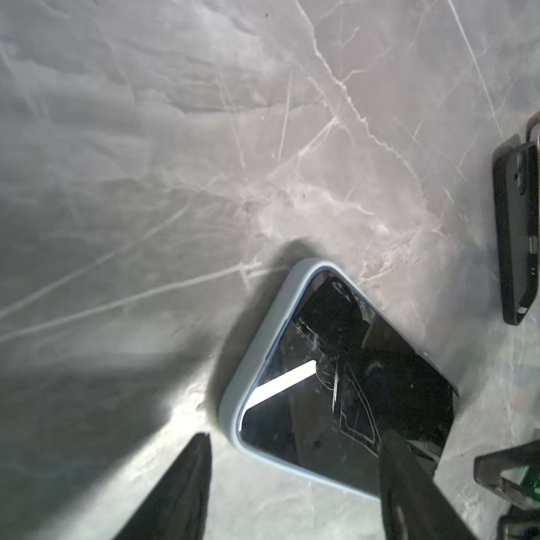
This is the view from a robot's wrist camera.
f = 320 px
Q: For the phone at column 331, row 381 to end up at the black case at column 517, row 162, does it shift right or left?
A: right
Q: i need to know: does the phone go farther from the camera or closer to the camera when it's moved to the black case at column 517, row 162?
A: farther
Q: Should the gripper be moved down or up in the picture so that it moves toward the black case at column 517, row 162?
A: up
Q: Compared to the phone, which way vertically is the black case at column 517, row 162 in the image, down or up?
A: up
